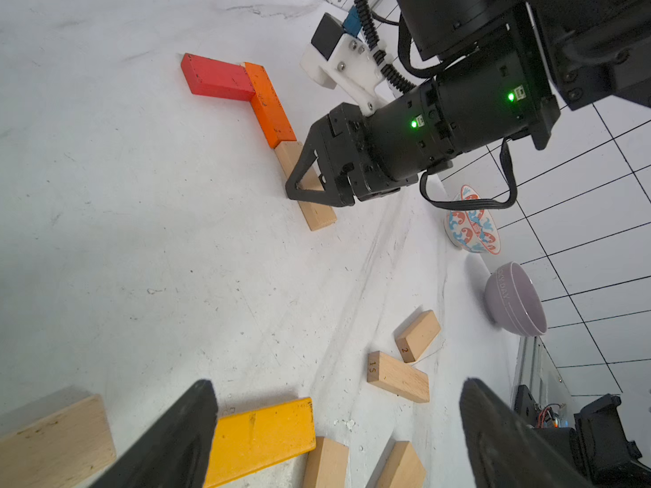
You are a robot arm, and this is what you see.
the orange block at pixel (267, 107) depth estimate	304 millimetres
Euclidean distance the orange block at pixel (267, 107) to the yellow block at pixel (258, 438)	263 millimetres
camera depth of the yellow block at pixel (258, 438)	178 millimetres
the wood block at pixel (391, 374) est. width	28 millimetres
